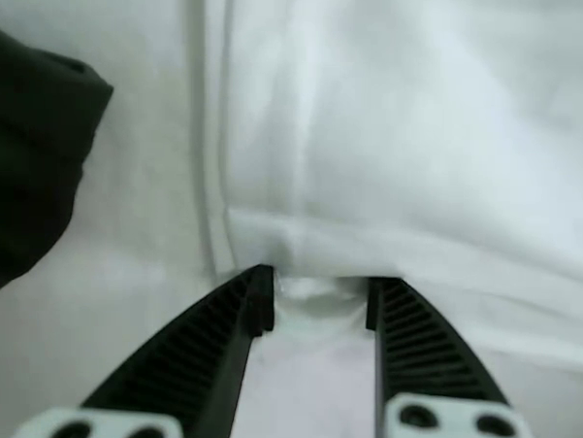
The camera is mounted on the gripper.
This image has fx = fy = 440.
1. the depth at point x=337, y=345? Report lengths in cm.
About 13.6 cm
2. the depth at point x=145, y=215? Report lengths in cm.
About 12.0 cm
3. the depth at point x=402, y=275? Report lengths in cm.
About 12.5 cm
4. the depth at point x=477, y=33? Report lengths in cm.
About 10.1 cm
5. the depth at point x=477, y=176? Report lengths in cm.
About 11.3 cm
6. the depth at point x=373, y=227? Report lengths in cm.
About 11.9 cm
